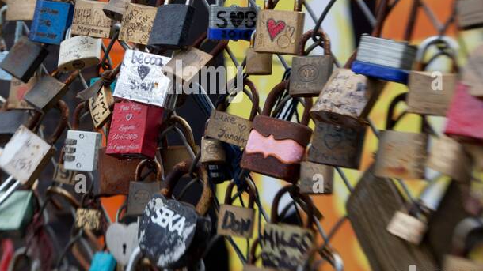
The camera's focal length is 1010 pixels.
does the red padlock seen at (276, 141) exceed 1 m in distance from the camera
no
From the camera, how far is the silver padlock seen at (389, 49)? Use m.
0.61 m
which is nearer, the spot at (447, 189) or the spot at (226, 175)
the spot at (447, 189)
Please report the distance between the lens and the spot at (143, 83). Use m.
0.73 m
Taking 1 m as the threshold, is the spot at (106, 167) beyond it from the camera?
no
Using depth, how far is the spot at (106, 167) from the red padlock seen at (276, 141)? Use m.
0.16 m
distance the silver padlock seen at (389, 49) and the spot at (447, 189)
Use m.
0.09 m
